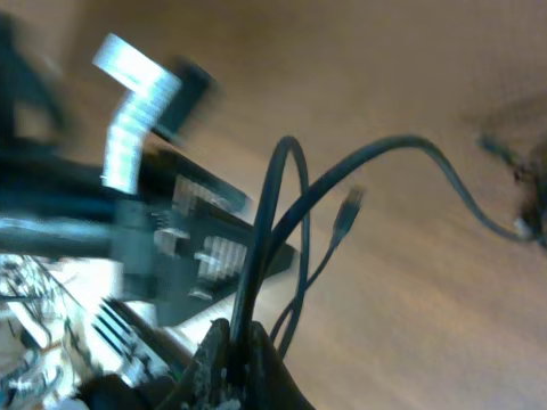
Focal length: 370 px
**Question:** For this image, determine the depth of the spot at pixel (398, 306).
(A) 2.0 in
(B) 4.0 in
(C) 15.5 in
(D) 7.9 in
**Answer:** (C) 15.5 in

**Question:** For this image, determine the depth of the spot at pixel (419, 227).
(A) 15.2 in
(B) 26.7 in
**Answer:** (A) 15.2 in

**Question:** For this image, determine the depth of the spot at pixel (516, 150).
(A) 13.9 in
(B) 23.0 in
**Answer:** (A) 13.9 in

